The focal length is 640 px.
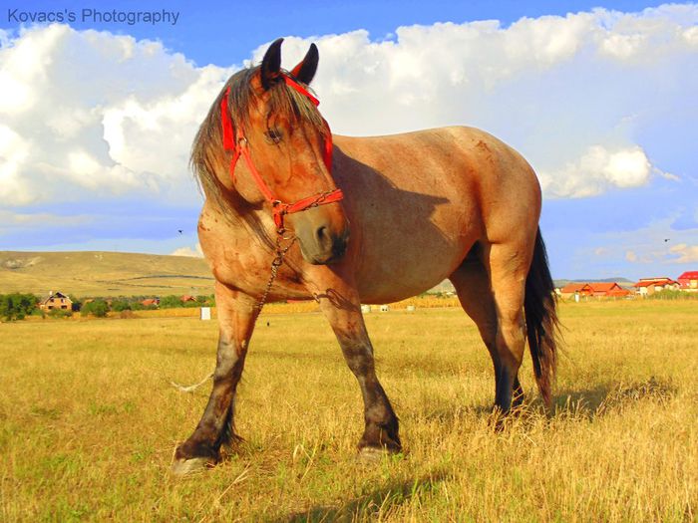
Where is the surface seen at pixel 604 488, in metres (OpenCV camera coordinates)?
(1.42, 1.26, 3.56)

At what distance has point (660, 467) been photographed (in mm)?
4102

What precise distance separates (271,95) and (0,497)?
303 centimetres

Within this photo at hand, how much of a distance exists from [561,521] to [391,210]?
8.97ft

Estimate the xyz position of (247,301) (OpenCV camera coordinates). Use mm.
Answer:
(-789, 311, 4996)

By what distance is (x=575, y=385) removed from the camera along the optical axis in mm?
9016

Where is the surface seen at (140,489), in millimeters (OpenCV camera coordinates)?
(-1329, 1453, 4078)

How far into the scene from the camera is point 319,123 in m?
4.34

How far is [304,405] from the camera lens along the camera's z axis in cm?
707

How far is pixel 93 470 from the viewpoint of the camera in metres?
4.49

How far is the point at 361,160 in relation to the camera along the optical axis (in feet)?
17.5

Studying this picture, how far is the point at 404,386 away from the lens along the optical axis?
8.82 m

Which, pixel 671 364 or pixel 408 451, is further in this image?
pixel 671 364

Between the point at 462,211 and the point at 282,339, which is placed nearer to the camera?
the point at 462,211

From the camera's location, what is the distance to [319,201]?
4.02 meters

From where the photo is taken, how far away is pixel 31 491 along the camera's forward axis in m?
4.05

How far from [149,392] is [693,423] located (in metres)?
6.41

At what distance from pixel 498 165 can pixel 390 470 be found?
11.0 ft

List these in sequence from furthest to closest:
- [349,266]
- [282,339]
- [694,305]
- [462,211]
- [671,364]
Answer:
[694,305] → [282,339] → [671,364] → [462,211] → [349,266]

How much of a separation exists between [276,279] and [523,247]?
2.78m

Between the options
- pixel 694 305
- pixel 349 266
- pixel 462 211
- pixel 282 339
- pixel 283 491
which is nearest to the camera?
pixel 283 491

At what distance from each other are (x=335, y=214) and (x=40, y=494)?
2.56 metres

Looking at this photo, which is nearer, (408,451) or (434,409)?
(408,451)
